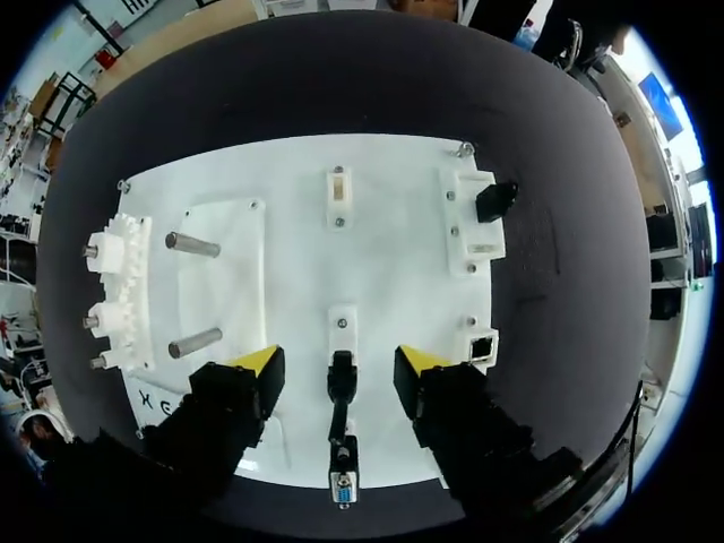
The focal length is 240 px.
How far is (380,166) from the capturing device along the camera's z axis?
13.7cm

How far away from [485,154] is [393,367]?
0.17 m

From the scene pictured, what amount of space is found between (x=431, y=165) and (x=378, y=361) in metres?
0.12

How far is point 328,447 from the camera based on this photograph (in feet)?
0.41

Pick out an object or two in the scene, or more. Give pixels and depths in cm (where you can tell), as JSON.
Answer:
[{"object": "Ethernet socket", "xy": [483, 347], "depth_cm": 11.2}, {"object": "multi-pin plug", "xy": [342, 488]}, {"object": "white geared block", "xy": [114, 294]}, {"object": "small white slotted block", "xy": [337, 187], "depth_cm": 12.4}, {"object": "black plug", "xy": [494, 200], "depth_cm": 9.4}, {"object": "black USB connector", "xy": [341, 375], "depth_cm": 10.1}]

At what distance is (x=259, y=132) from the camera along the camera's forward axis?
14.8cm

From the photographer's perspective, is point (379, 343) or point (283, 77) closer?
point (379, 343)

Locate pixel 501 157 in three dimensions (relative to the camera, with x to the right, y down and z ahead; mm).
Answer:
(121, -84, 147)

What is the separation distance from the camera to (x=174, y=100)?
0.15 meters

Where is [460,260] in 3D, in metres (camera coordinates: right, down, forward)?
(0.063, -0.002, 0.124)

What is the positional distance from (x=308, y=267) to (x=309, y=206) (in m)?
0.04

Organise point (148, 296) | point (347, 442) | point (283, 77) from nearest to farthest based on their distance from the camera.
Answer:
point (347, 442) → point (148, 296) → point (283, 77)

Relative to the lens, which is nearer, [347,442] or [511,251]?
[347,442]

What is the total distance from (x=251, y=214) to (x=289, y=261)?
36 mm

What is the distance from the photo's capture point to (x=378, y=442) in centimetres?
12.6

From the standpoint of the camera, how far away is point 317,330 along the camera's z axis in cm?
13.1

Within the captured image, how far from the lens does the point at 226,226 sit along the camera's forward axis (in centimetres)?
12.9

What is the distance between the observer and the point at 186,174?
138mm
